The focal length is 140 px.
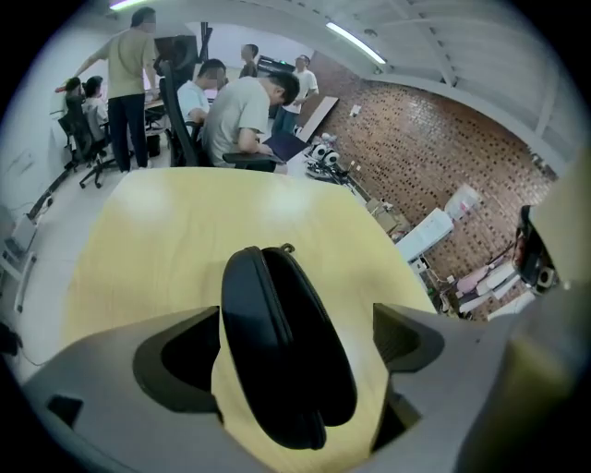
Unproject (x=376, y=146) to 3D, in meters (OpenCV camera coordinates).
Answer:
(1.545, -1.845, 2.285)

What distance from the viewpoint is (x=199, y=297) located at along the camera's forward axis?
12.4 cm

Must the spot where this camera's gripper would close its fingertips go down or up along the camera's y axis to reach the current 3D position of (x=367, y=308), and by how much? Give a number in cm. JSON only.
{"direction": "down", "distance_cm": 5.5}

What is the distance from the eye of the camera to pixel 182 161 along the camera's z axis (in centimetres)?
60.3

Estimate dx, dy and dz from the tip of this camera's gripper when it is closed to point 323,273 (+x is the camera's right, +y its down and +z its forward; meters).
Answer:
(0.029, 0.000, 0.094)

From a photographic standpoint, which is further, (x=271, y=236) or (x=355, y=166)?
(x=355, y=166)

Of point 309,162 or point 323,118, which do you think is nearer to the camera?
point 309,162

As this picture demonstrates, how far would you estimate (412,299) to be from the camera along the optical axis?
235 mm

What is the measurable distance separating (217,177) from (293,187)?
0.171 meters

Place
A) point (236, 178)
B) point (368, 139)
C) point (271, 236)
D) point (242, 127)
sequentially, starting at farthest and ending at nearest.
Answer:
point (368, 139) > point (242, 127) > point (236, 178) > point (271, 236)

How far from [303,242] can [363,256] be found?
0.129 metres

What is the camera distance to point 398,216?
1931mm

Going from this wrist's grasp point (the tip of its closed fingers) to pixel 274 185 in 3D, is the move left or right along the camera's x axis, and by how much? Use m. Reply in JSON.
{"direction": "left", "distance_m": 0.064}

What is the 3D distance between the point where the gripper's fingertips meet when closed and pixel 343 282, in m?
0.117

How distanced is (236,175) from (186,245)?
19.4 centimetres

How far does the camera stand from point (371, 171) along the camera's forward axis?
2455 mm

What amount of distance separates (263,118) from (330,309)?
799mm

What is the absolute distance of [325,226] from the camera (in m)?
0.276

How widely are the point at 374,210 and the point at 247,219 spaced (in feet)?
7.088

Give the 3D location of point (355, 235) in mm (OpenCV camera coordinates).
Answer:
(127, -7, 297)

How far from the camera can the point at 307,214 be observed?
27.9 cm

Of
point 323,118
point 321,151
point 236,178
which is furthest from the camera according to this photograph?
point 323,118

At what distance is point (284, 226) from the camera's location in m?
0.236

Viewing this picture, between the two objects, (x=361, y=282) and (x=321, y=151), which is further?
(x=321, y=151)

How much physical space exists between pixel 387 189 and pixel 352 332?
274.7 cm

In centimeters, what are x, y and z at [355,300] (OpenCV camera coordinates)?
(8.6, 9.5, 19.3)

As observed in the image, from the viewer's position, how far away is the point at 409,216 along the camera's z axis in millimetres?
1893
